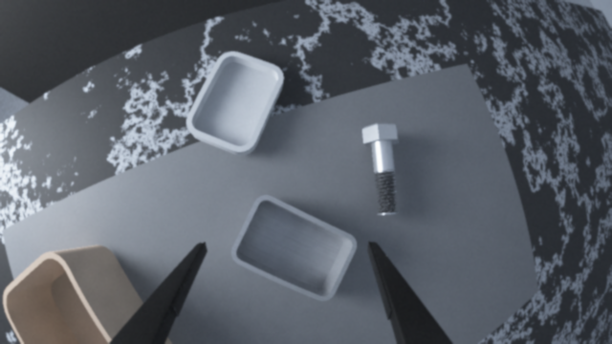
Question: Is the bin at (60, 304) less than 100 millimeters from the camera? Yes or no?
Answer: no

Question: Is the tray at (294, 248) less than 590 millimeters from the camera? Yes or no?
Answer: yes

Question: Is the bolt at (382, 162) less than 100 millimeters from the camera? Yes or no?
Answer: no

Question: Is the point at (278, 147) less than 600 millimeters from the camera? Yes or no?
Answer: yes

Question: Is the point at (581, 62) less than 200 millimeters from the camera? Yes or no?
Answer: no

